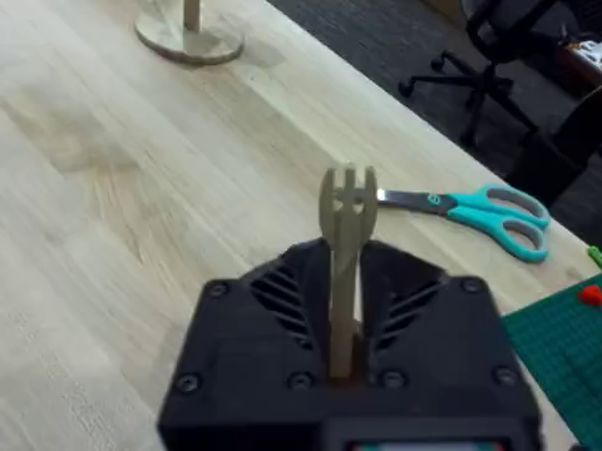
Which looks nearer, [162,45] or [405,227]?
[405,227]

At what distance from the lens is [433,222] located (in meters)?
0.373

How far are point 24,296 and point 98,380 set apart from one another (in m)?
0.064

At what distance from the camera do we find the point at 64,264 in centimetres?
27.8

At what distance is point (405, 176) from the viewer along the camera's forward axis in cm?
40.2

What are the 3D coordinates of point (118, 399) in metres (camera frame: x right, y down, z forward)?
(-0.090, 0.087, 0.240)

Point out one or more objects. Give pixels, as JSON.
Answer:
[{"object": "fork", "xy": [348, 257]}]

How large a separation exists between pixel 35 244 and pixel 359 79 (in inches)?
13.40

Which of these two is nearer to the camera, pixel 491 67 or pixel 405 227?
pixel 405 227

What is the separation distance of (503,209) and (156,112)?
30.2 centimetres

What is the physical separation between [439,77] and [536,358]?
1.978 metres

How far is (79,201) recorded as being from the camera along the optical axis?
1.012 ft

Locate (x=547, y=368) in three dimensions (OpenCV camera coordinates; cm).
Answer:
(17.1, 10.0, 30.5)

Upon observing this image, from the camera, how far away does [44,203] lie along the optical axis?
30.1 cm

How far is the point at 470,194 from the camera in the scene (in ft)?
1.278

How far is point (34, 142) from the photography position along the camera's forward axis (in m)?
0.330

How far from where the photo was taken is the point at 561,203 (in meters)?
1.894
